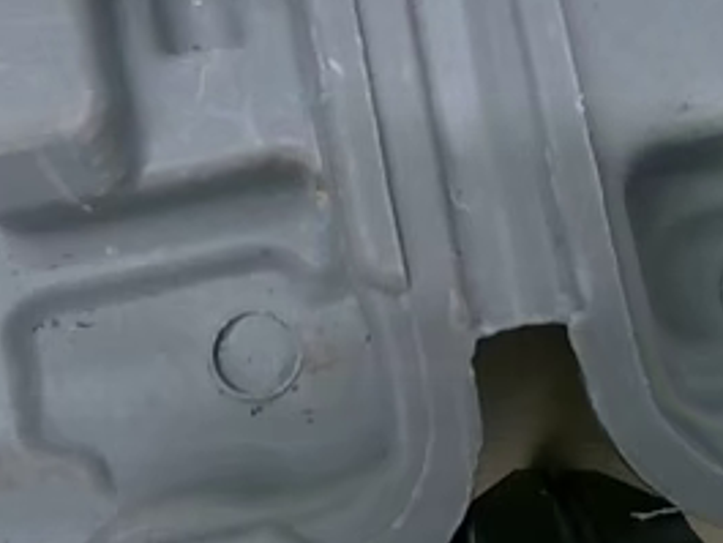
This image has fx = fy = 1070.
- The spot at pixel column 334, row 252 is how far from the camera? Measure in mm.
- The spot at pixel column 334, row 252 sits about 92 mm away.
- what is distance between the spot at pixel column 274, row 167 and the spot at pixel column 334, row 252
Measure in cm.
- approx 0.8 cm
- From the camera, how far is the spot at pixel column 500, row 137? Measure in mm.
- Somewhere near 82 mm.
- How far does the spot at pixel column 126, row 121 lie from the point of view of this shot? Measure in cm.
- Somewhere near 9.0 cm.
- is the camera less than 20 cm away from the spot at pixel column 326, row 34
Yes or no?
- Yes
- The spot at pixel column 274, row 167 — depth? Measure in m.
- 0.090 m, roughly.
